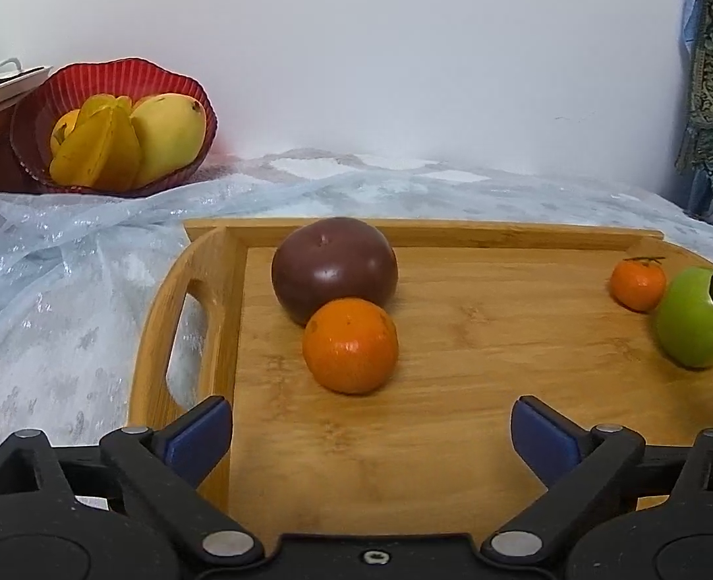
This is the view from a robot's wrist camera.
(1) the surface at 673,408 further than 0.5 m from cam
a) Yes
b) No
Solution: b
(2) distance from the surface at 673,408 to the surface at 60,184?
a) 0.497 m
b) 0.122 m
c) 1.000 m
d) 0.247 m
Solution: a
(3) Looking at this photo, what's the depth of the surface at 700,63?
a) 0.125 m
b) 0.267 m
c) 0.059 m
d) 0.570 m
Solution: d
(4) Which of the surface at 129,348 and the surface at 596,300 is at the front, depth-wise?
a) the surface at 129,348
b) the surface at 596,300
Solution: a
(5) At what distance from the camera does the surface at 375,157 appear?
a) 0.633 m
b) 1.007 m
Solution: a
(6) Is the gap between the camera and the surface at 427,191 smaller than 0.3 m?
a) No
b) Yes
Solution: a
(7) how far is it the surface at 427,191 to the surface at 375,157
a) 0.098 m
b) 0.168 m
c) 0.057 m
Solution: b
